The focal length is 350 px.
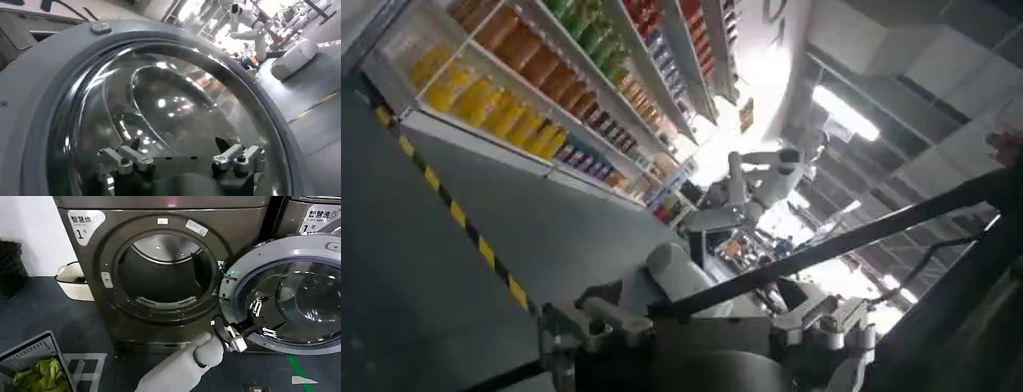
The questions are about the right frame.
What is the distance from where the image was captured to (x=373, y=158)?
1.09m

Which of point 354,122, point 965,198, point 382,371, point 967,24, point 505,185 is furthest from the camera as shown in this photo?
point 967,24

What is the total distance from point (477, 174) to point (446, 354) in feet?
3.64

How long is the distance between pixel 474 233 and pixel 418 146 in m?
0.51

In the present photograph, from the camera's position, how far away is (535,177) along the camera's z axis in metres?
2.31

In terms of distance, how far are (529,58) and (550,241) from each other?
806 mm

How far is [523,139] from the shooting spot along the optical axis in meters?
1.99

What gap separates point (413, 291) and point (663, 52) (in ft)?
7.18

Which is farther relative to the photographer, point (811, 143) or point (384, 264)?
point (811, 143)

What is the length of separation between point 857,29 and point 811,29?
97.7 centimetres

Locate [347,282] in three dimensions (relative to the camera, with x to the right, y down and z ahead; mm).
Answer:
(-665, 156, 685)

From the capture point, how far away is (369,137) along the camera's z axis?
3.833 ft

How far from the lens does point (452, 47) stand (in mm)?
1347

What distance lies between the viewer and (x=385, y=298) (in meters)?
0.72

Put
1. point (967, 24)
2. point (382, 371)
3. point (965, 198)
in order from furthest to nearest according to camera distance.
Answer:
point (967, 24), point (382, 371), point (965, 198)

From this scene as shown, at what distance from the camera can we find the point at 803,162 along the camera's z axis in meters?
2.31

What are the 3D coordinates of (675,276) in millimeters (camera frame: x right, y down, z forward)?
(-66, 483, 2328)

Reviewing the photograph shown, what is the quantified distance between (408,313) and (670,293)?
1.70 metres

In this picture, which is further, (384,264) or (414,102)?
(414,102)

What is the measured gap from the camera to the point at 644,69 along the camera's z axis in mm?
2682

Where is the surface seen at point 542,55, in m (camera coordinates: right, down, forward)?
(-0.625, -0.640, 1.529)

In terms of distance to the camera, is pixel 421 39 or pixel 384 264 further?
pixel 421 39

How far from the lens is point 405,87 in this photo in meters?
1.32
